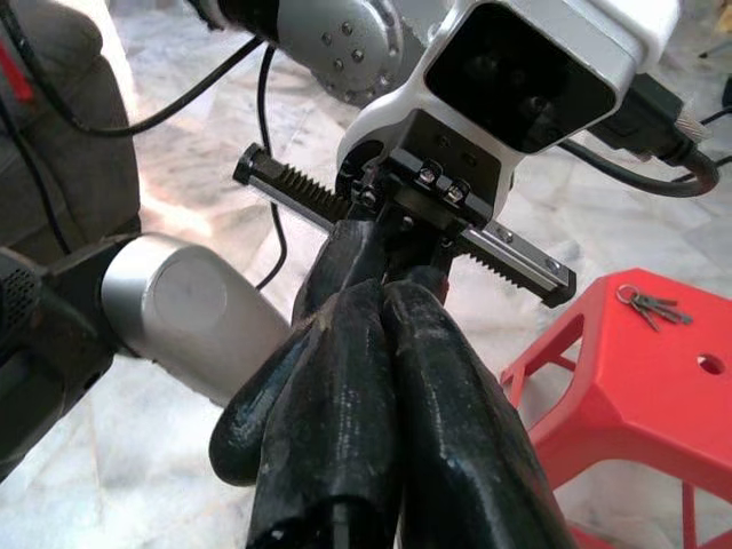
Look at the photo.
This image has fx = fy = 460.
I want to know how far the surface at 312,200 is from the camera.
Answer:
The surface at 312,200 sits about 200 mm away.
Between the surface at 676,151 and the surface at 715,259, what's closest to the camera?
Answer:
The nearer one is the surface at 676,151.
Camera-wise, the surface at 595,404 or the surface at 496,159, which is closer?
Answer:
That would be the surface at 496,159.
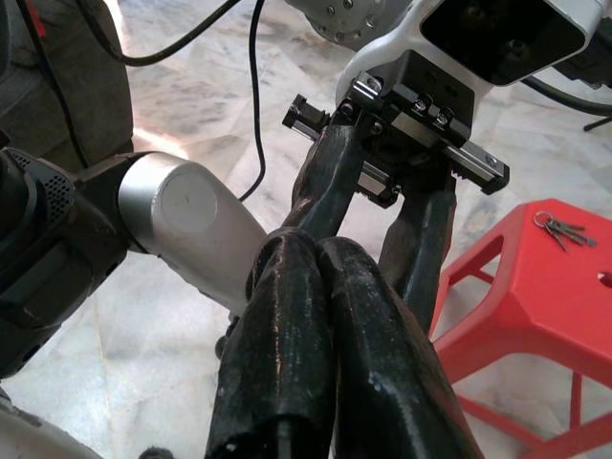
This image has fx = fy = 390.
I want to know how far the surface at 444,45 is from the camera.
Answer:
The surface at 444,45 sits about 127 mm away.
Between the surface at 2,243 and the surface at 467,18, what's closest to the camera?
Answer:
The nearer one is the surface at 467,18.
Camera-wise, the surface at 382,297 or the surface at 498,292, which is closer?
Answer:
That would be the surface at 382,297.
